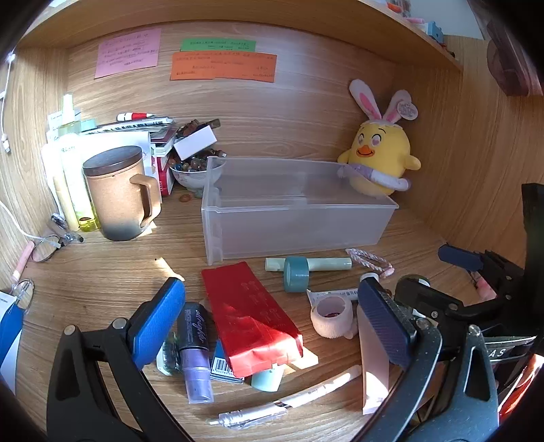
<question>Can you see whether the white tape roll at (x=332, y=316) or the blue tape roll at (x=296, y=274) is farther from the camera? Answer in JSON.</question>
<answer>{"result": "blue tape roll"}</answer>
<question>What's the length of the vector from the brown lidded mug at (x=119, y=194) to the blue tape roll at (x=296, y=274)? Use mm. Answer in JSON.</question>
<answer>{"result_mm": 227}</answer>
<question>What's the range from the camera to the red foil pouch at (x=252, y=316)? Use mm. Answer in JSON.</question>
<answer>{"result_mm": 151}</answer>
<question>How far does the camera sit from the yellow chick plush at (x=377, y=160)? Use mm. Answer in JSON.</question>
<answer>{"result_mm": 372}</answer>
